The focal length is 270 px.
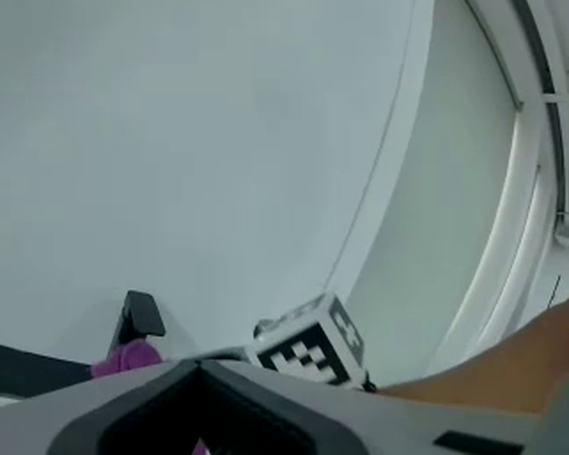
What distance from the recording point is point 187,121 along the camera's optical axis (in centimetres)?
36.9

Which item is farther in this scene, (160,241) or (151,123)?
(160,241)

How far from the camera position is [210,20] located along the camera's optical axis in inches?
13.81

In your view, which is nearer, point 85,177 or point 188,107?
point 85,177

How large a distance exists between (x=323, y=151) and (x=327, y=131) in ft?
0.13

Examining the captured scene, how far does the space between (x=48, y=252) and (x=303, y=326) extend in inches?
14.47

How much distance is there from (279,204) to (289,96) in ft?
0.64

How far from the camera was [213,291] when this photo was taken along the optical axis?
0.47 metres

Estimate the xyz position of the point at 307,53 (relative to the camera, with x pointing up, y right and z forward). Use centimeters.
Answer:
(31.9, 5.8, 46.5)

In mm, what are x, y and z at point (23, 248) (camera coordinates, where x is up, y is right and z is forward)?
(-31, -367, 263)

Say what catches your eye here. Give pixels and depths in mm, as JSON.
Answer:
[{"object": "faucet", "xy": [144, 310], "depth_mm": 313}, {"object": "cloth", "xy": [128, 360], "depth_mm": 211}]

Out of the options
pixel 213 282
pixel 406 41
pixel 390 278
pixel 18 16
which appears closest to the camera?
pixel 18 16

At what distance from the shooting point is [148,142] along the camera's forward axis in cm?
34.2

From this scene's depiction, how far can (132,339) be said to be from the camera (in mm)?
305

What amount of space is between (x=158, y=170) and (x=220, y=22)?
26.3 centimetres

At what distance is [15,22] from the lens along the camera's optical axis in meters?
0.19

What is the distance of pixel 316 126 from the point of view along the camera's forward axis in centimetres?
50.9

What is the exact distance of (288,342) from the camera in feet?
0.62
